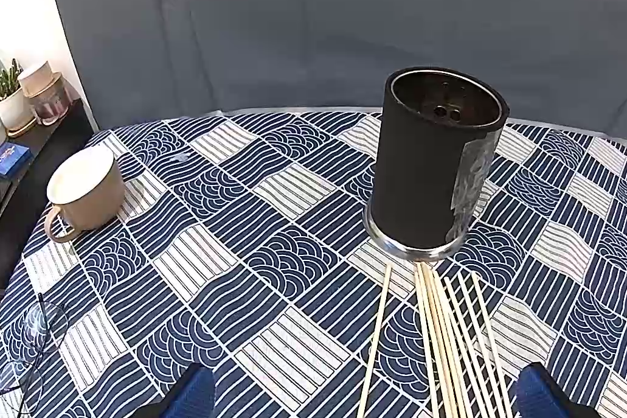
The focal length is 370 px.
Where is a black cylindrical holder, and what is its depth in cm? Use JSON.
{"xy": [454, 151], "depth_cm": 27.6}
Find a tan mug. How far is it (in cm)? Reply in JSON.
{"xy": [86, 190], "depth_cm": 32.5}
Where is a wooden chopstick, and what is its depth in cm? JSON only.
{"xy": [363, 401], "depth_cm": 29.1}
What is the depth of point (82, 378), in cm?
27.1
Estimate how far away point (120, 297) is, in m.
0.324
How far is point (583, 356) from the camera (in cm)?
32.9
